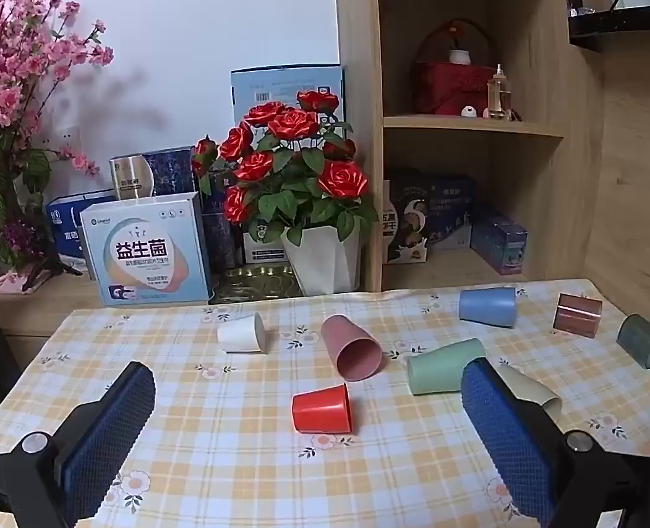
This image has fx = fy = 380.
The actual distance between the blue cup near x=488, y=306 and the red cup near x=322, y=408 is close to 0.370 m.
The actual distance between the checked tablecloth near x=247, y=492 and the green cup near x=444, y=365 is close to 0.297 m.
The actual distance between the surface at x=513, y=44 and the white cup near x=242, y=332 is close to 0.903 m.
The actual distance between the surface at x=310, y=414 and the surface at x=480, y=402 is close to 0.358 m.
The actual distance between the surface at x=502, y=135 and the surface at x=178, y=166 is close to 0.828 m.
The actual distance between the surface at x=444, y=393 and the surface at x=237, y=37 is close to 0.935 m.
